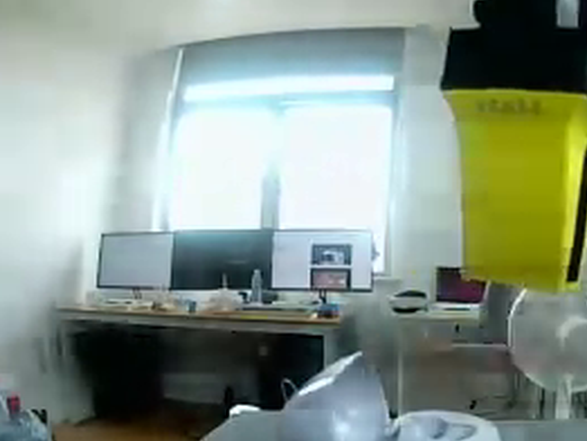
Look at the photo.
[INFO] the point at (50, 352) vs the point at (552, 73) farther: point at (50, 352)
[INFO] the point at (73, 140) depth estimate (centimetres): 276
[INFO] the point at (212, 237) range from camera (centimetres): 271
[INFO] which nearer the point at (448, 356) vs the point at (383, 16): point at (448, 356)
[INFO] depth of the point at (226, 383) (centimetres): 291
